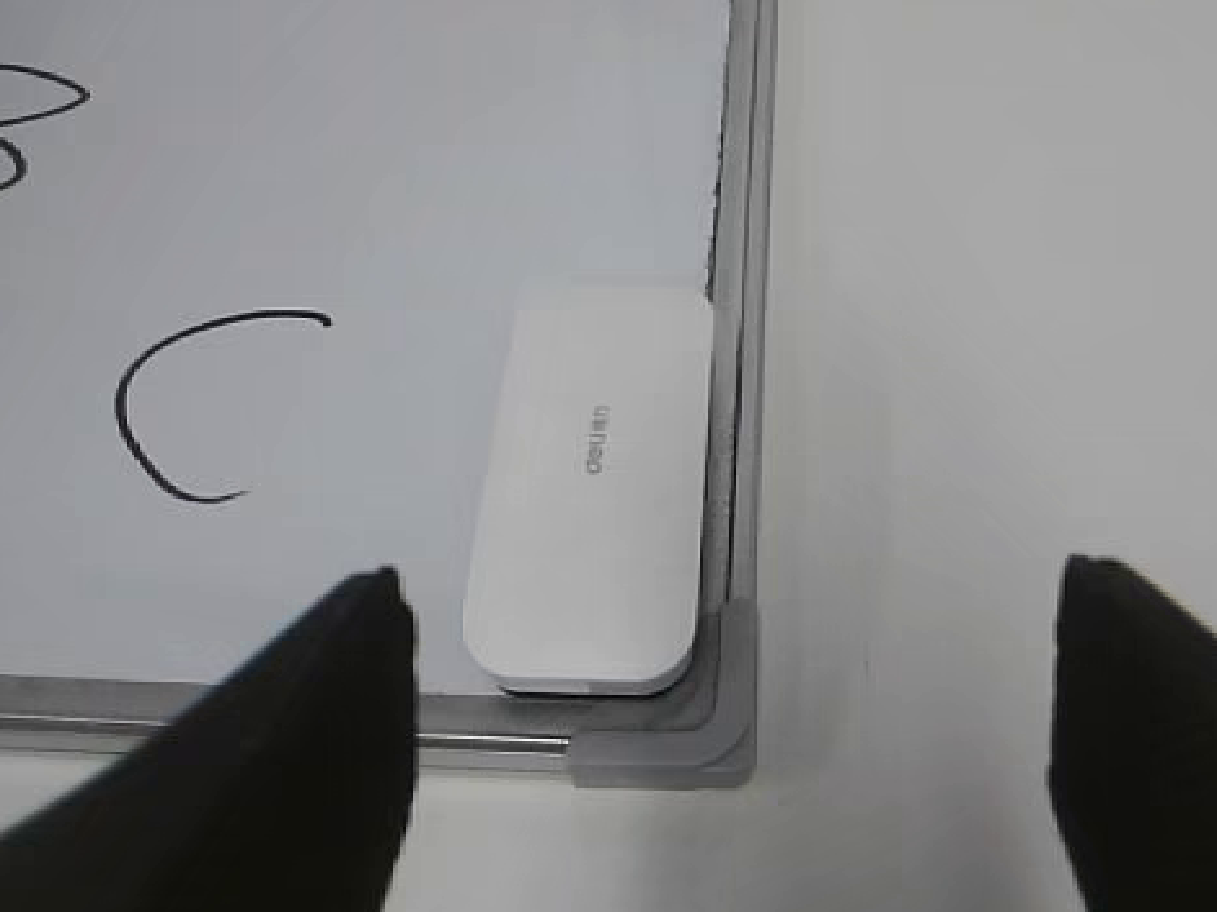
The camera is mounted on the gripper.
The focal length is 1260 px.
I'm wondering whether the eraser is less wide than 100 millimetres. Reply YES or NO.
Answer:
YES
How far is the eraser from me, looking through this camera? Answer in a sentence.
Answer:
The camera is 369 millimetres from the eraser.
